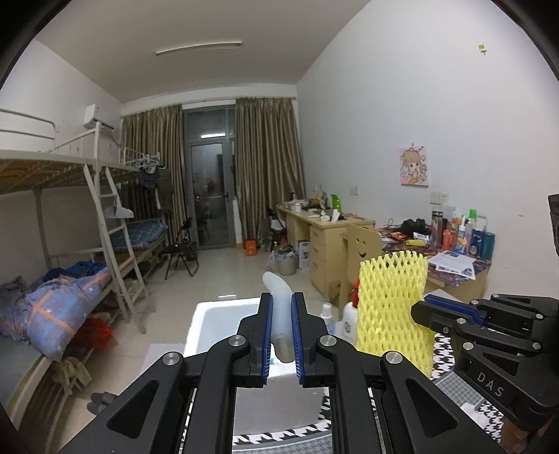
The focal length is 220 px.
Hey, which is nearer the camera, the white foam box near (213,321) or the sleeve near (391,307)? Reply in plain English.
From the camera's viewpoint, the closer of the white foam box near (213,321) and the sleeve near (391,307) is the sleeve.
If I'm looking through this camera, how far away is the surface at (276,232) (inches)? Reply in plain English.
From the viewpoint of this photo, the surface at (276,232) is 125.6 in away.
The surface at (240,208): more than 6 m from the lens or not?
no
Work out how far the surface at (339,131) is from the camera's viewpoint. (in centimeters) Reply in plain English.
The distance between the lens and the surface at (339,131) is 230.5 cm.
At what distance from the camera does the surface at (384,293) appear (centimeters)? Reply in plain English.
The surface at (384,293) has a depth from the camera of 15.9 cm.
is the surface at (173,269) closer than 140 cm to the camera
no
